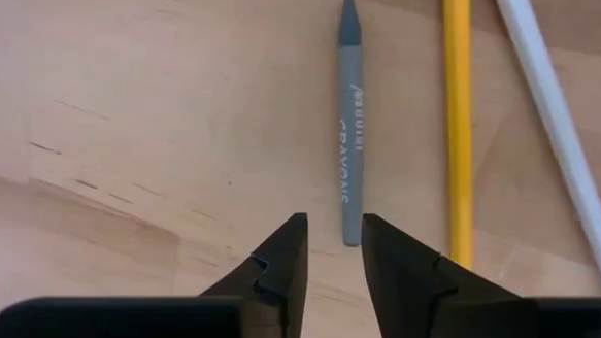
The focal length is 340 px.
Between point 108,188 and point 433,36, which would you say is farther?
point 108,188

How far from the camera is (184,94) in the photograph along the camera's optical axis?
12.8cm

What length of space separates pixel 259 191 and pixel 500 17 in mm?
104

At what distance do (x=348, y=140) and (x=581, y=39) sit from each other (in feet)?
0.261

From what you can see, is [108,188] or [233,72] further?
[108,188]

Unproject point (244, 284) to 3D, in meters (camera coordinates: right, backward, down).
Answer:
(-0.010, -0.062, 0.021)

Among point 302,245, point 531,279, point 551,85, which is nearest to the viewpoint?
point 302,245

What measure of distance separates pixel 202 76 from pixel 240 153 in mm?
32

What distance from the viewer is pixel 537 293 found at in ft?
0.431

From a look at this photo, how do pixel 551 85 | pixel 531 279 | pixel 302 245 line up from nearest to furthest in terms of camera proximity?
pixel 302 245, pixel 551 85, pixel 531 279

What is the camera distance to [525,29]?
0.331 feet

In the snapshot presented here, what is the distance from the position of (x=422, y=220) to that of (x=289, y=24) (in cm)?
8.8

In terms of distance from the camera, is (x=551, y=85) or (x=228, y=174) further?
(x=228, y=174)

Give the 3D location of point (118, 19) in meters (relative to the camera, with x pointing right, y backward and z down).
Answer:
(-0.067, -0.123, -0.055)

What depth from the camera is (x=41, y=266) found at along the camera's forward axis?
0.167 meters

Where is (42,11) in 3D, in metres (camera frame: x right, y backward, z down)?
(-0.097, -0.126, -0.059)

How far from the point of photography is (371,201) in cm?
13.0

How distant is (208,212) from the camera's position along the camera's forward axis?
143 millimetres

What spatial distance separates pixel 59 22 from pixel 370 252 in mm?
140

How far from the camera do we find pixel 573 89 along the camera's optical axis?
10.7 centimetres

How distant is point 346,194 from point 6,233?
167mm

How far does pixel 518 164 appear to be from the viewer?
117 millimetres

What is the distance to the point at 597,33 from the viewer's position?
4.00 inches
